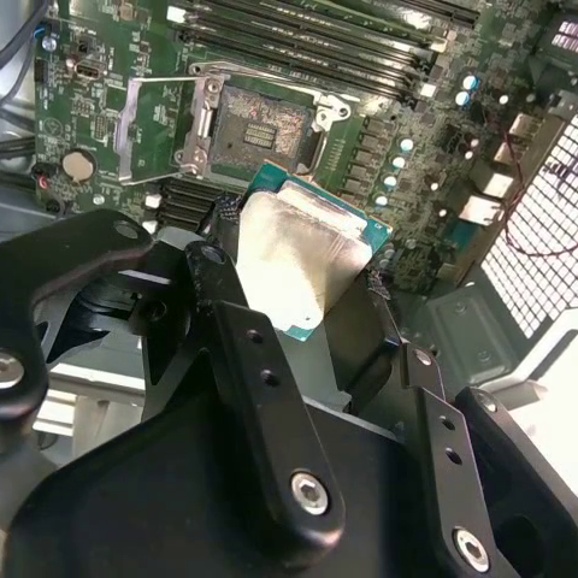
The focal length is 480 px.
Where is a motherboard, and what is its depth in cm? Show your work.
Position in the image: (378, 99)
Edge pixels: (37, 146), (499, 146)
Size in pixels = 499 - 37 = 462 px
Physical size ≈ 29.8 cm
Depth = focal length * physical size / size in pixels = 480 * 29.8 / 462 = 31.0 cm
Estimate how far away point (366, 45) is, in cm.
27.4
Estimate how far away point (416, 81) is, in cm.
27.8
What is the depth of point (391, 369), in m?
0.113
